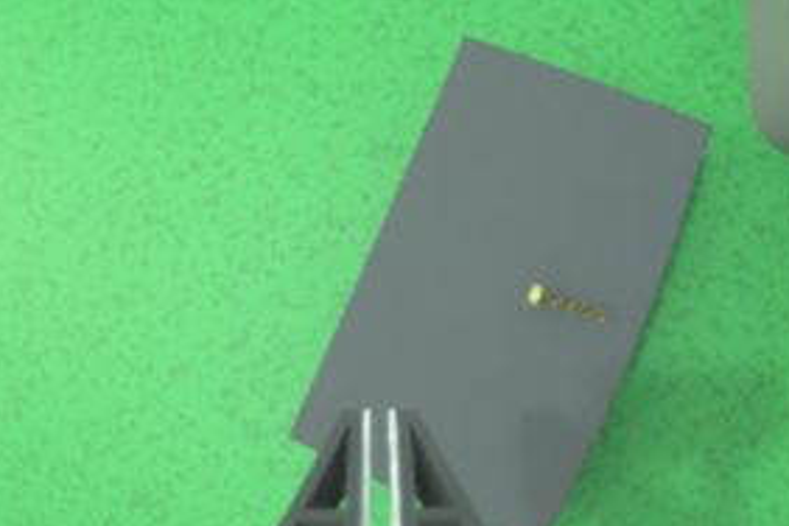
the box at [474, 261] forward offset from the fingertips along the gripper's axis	14.3 cm
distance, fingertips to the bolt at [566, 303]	14.7 cm
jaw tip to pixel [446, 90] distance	18.2 cm
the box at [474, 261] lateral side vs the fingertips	right
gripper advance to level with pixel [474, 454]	11.0 cm
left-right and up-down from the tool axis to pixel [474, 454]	3.5 cm right; 8.8 cm down
